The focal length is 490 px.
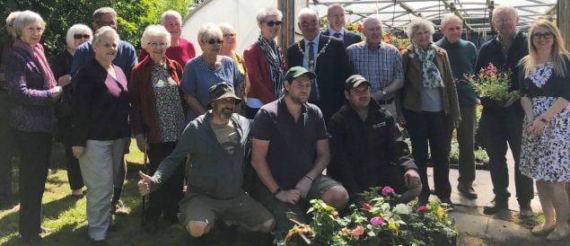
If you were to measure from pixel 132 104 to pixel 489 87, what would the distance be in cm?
331

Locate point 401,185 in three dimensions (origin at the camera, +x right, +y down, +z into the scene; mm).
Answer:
(987, 528, 4156)

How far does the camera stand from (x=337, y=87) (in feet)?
15.9

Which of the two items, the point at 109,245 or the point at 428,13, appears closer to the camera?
the point at 109,245

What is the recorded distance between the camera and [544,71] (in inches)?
165

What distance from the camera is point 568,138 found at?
4.14 metres

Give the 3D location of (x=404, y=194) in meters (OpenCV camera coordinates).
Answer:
(1.01, 0.60, 4.14)

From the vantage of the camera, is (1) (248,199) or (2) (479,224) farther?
(2) (479,224)

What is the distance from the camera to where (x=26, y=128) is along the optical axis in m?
4.11

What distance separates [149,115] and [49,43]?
343 centimetres

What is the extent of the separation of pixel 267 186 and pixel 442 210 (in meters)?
1.34

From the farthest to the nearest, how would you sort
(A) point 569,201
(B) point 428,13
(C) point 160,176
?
(B) point 428,13
(A) point 569,201
(C) point 160,176

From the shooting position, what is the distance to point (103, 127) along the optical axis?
3.99m

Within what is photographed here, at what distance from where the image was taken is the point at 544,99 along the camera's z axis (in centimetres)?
421

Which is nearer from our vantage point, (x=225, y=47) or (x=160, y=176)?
(x=160, y=176)

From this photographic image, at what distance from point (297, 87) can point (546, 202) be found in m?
2.47

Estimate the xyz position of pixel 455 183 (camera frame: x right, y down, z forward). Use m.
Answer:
(2.20, 0.78, 6.32)

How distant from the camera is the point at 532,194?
490 centimetres

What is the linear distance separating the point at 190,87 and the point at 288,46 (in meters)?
1.45

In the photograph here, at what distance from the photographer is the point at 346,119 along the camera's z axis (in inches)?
165

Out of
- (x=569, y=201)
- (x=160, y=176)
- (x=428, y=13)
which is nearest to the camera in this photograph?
(x=160, y=176)

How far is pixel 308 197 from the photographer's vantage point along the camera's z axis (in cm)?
401

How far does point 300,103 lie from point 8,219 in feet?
10.3
